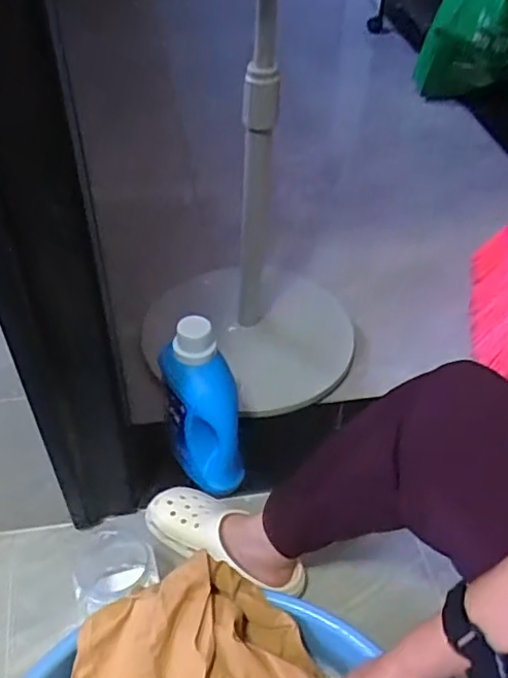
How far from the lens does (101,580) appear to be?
0.79m

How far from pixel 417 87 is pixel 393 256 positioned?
67.7cm

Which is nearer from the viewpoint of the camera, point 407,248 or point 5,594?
point 5,594

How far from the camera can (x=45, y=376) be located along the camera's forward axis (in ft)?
2.17

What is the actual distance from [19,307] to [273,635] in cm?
43.6

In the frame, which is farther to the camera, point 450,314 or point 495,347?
point 450,314

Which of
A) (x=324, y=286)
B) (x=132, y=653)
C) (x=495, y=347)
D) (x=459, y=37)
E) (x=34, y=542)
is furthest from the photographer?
(x=459, y=37)

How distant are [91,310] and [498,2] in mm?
1409

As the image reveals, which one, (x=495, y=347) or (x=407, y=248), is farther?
(x=407, y=248)

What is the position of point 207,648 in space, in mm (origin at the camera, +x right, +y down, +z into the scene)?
(-45, 309, 560)

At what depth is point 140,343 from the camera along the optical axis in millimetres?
1168

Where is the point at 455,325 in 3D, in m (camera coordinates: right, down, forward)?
(0.409, -0.015, 1.328)

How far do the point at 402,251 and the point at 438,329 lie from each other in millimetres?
246

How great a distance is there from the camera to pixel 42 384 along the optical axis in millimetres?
663

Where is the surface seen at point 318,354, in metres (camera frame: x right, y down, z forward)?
(0.124, 0.040, 1.236)

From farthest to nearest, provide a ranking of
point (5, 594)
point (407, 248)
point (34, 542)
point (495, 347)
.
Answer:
point (407, 248)
point (495, 347)
point (34, 542)
point (5, 594)

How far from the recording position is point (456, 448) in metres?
0.54

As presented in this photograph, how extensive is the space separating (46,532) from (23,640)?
0.583 feet

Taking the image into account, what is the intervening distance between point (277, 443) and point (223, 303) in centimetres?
37.9

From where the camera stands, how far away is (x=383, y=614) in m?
0.82

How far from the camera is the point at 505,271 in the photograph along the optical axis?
119.7cm

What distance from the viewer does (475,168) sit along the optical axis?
158.8 centimetres

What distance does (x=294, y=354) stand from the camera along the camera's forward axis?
47.57 inches
